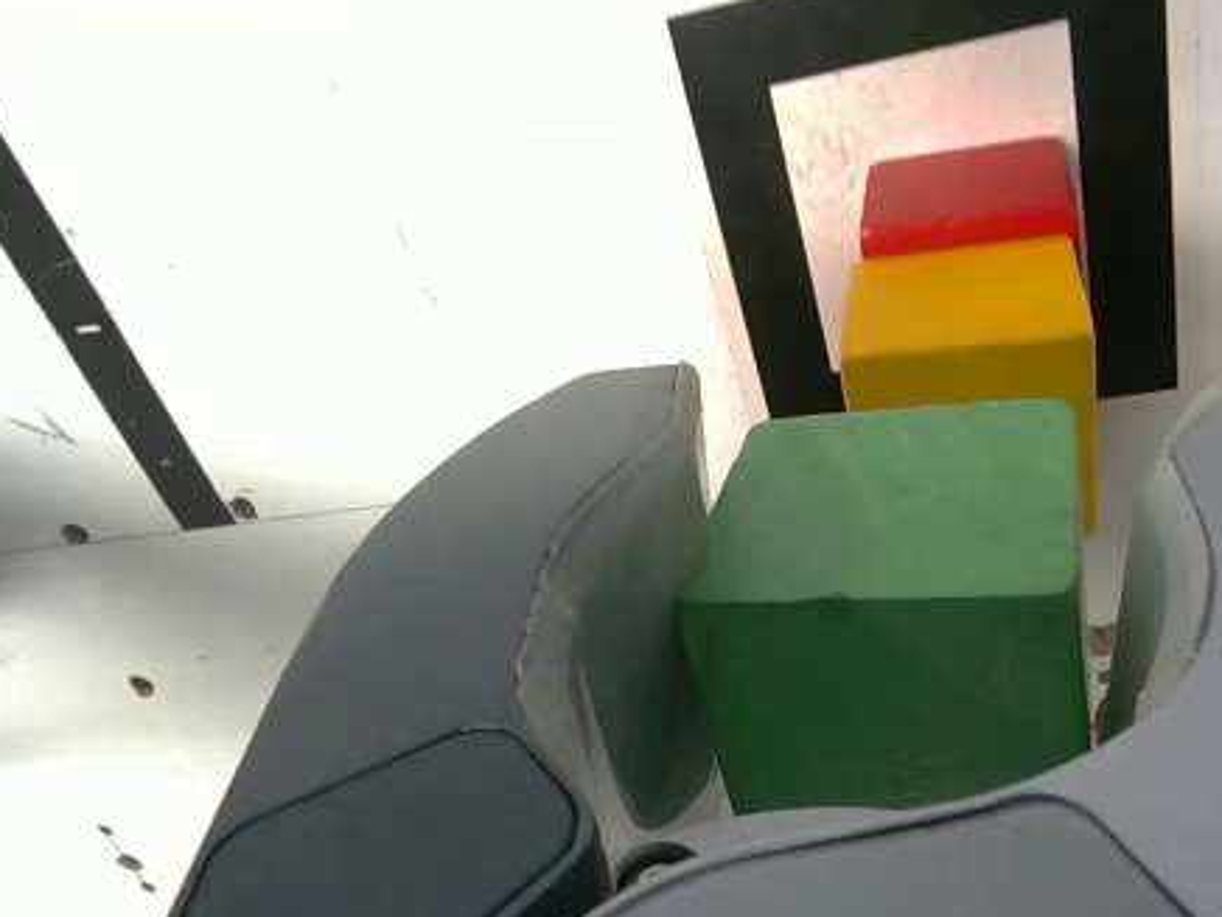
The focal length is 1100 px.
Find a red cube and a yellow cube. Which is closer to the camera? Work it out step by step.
Red cube: at (968, 194), depth ≈ 21.0 cm
Yellow cube: at (968, 329), depth ≈ 17.8 cm
Compare the depths: 17.8 < 21.0
Closer: yellow cube
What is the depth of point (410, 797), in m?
0.07
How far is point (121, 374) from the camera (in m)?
0.31
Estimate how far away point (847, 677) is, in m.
0.11
